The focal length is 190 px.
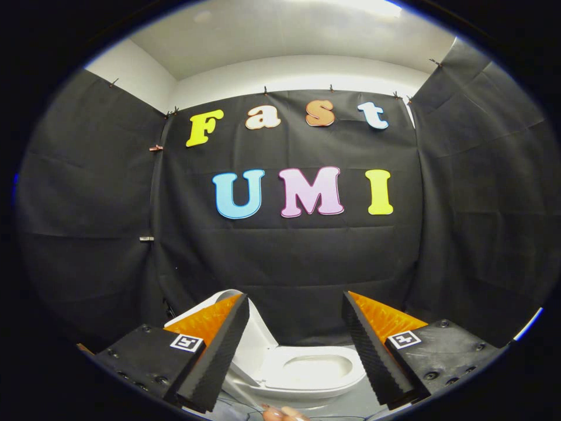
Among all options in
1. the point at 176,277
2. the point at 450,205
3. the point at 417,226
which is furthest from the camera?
the point at 176,277

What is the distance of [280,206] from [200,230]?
1.682 ft

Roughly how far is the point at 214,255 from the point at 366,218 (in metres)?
0.91

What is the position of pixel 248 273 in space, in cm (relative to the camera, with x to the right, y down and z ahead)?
(-18.5, 40.7, 101.9)

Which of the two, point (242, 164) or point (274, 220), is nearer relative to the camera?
point (274, 220)

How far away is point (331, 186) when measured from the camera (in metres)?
1.07

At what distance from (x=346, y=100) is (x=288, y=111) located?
20.41 inches

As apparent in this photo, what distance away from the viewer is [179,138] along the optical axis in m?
1.35

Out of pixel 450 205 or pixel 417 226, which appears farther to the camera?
pixel 417 226

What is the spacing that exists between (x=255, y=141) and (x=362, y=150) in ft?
2.35

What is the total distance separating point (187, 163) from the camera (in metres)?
1.25

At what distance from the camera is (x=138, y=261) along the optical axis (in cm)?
98.1

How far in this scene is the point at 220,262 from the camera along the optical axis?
3.422 feet

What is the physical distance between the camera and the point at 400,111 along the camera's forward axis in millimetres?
1203

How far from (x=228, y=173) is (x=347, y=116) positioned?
999 mm

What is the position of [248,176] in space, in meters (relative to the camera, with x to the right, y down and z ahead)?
(-0.201, -0.241, 1.151)

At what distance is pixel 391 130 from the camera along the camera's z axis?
115.4 cm

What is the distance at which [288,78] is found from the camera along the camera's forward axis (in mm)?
1431

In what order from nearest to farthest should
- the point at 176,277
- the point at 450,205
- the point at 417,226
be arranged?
the point at 450,205
the point at 417,226
the point at 176,277

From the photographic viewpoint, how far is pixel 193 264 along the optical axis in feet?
3.52

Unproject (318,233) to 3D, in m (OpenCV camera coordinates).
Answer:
(0.205, 0.139, 1.011)

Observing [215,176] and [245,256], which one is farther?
[215,176]

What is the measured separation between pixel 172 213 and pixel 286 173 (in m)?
0.82
